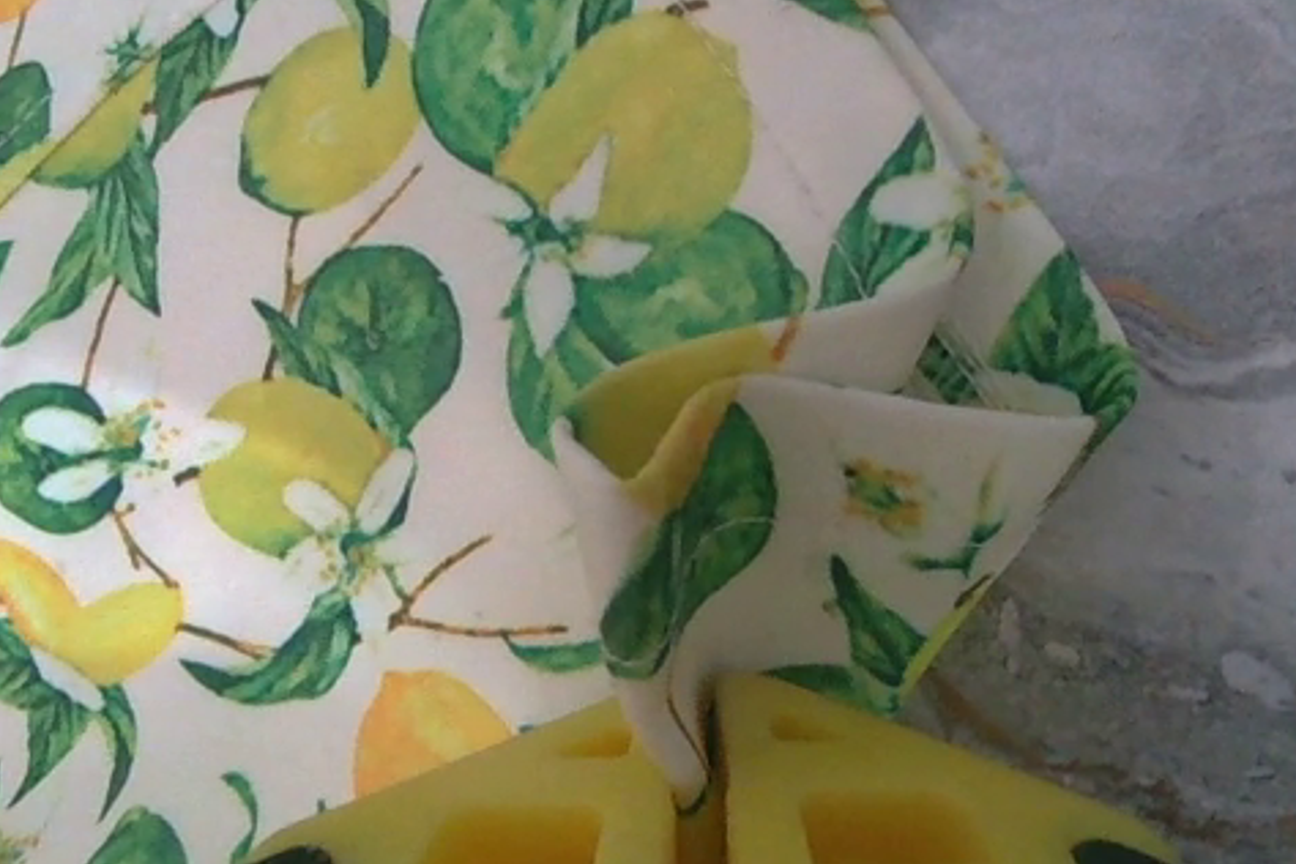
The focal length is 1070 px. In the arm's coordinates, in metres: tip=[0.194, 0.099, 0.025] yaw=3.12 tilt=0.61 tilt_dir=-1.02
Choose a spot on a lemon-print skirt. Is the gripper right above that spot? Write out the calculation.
Lemon-print skirt: at (427, 288)
Spot straight below the gripper: (702, 733)
Offset right in the picture ≈ -0.032 m
Offset up in the picture ≈ 0.042 m
Picture right, in the arm's axes = (cos(yaw), sin(yaw)) = (cos(3.12), sin(3.12)) = (-1.000, 0.022)
Picture up, in the arm's axes = (-sin(yaw), cos(yaw)) = (-0.022, -1.000)
Move = offset right · picture right + offset up · picture up = -0.032 · (-1.000, 0.022) + 0.042 · (-0.022, -1.000) = (0.031, -0.043) m
Target = tip + move = (0.194, 0.099) + (0.031, -0.043) = (0.225, 0.056) m
Length of the move = √(0.031² + (-0.043)²) = 0.053 m
Lined up (within 0.02 m)? 0.053 ≥ 0.02, so no
